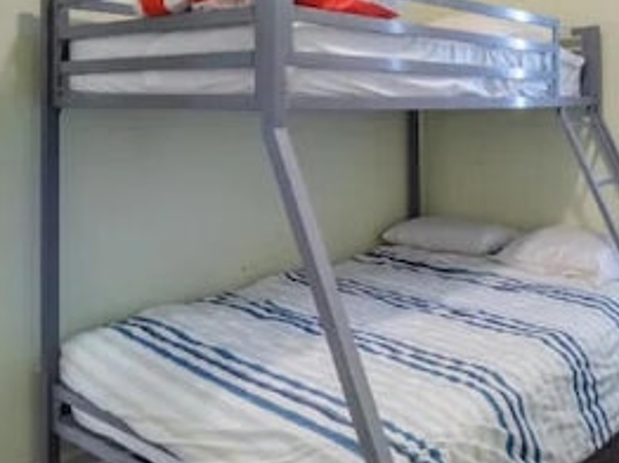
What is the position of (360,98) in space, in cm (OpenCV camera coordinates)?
(12, -32, 170)

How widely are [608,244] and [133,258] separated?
5.88ft

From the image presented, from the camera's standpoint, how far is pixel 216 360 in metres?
1.98

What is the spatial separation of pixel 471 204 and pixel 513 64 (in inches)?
49.9

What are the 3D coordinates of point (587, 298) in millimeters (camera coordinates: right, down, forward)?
(964, 227, 2478)

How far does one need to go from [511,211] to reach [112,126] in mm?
1871

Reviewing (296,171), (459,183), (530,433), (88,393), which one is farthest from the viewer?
(459,183)

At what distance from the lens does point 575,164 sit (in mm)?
3163

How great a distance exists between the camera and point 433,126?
3.60 meters

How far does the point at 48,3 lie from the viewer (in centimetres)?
215

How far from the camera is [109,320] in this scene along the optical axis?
250 centimetres

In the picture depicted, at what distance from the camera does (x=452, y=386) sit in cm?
175

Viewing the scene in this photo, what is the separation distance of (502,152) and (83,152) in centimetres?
192

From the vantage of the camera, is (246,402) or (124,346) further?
(124,346)

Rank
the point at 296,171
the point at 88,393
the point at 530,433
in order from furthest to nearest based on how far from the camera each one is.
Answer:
the point at 88,393
the point at 530,433
the point at 296,171

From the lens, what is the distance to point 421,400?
169 cm

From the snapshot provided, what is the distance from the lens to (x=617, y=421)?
2156 mm

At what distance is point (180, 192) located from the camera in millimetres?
2654

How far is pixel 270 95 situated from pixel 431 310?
117 cm

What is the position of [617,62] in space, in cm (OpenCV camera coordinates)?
(132, -72, 295)

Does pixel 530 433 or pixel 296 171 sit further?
pixel 530 433

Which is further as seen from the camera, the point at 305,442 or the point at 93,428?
the point at 93,428

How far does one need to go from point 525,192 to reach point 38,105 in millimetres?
2127
